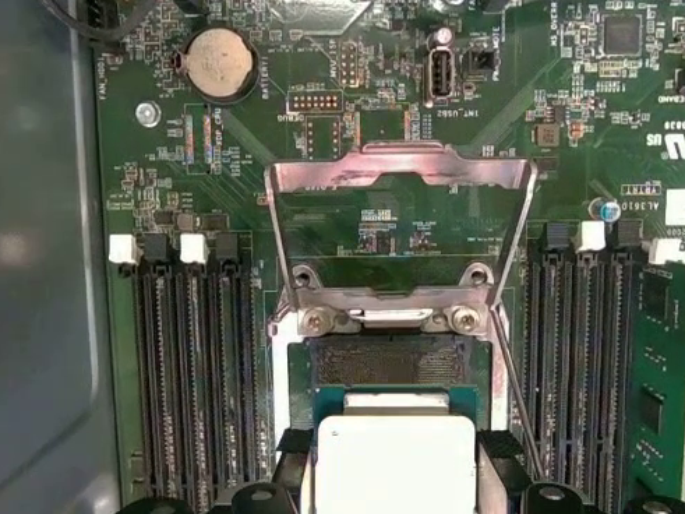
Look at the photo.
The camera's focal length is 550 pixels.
<question>Distance from camera: which is greater, the metal plate at (401, 164) or the socket at (392, 362)?</question>
<answer>the socket</answer>
<question>Quick check: how far is the metal plate at (401, 164) from the socket at (392, 362)? In mm, please.</question>
<answer>about 70 mm</answer>
<question>Okay, the spot at (20, 348) versus the board at (589, 122): which one's closer to the camera?</question>
<answer>the spot at (20, 348)</answer>
<question>Need depth of the spot at (267, 233) from the camera. In mm, please.</question>
<answer>about 177 mm</answer>
<question>Tell me if the spot at (494, 98) is nearer to the camera than 300 mm. (Y/N)</question>
<answer>Y</answer>
<question>What's the depth to the spot at (2, 377)? In mm, please.</question>
<answer>about 134 mm</answer>
<question>how far between the board at (589, 122) and the spot at (20, 348)
In mm, please.</question>
<answer>about 173 mm</answer>
